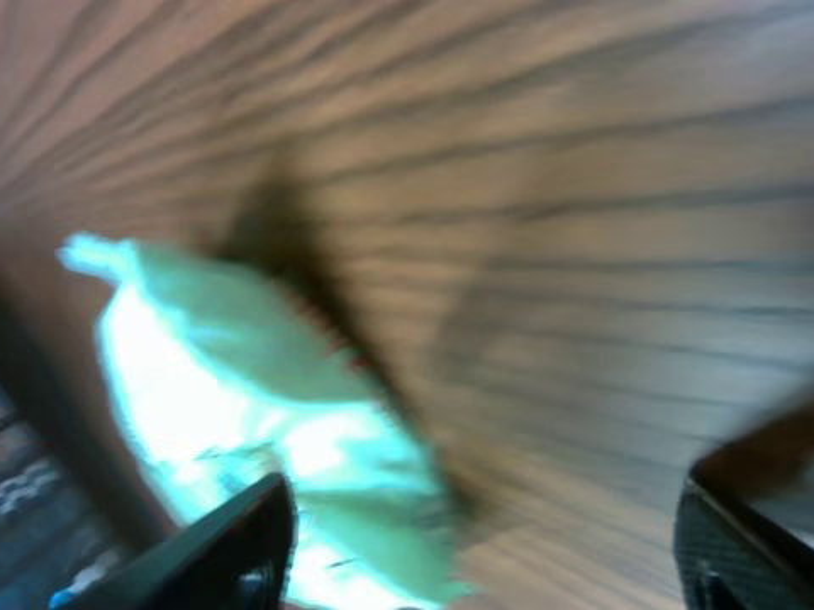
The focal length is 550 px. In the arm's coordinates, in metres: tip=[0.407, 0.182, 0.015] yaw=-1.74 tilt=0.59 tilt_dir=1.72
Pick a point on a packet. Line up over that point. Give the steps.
Packet: at (268, 432)
Going straight down, the gripper lands at: (542, 424)
Gap right in the image ≈ -0.056 m
Gap up in the image ≈ -0.013 m
Image right, in the arm's axes = (cos(yaw), sin(yaw)) = (cos(-1.74), sin(-1.74)) = (-0.168, -0.986)
Image up, in the arm's axes = (-sin(yaw), cos(yaw)) = (0.986, -0.168)
Move = gap right * image right + gap up * image up = -0.056 * (-0.168, -0.986) + (-0.013) * (0.986, -0.168) = (-0.003, 0.057) m
New position = tip + move = (0.407, 0.182) + (-0.003, 0.057) = (0.404, 0.239) m
Length of the move = sqrt((-0.003)^2 + 0.057^2) = 0.057 m
Lined up to begin with (within 0.02 m)? 0.057 >= 0.02, so no
